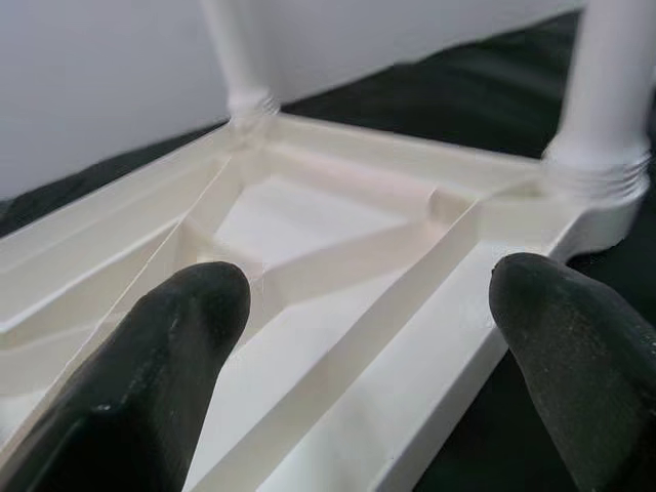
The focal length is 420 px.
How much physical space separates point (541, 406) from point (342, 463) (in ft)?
0.345

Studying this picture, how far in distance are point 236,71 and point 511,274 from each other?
37.2cm

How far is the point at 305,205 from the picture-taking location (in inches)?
12.72

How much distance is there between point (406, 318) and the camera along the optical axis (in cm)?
21.7

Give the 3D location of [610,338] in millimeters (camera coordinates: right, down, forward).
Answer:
(43, 14, 64)

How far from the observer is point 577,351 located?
0.070 meters

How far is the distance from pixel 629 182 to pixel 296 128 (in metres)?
0.272

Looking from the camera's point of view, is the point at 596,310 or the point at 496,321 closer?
the point at 596,310

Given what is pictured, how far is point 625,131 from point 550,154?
3.8 centimetres

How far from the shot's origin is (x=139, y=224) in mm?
333

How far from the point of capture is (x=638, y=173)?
0.231m

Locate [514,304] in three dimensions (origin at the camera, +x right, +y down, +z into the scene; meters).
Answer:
(0.040, 0.013, 0.092)

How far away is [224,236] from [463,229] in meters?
0.168

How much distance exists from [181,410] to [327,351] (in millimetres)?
126

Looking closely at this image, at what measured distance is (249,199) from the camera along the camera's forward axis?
344 millimetres

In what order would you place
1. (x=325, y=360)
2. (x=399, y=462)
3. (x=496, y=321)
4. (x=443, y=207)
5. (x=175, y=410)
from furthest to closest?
(x=443, y=207)
(x=325, y=360)
(x=399, y=462)
(x=496, y=321)
(x=175, y=410)

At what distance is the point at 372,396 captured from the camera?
0.607 ft

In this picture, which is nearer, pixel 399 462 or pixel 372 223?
pixel 399 462

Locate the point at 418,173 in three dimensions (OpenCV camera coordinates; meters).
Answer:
(0.066, -0.054, 0.314)

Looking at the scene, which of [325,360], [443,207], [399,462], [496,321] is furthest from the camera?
[443,207]

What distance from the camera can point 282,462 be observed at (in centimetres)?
17.1

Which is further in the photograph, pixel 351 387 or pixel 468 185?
pixel 468 185

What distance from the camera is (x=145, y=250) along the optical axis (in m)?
0.307
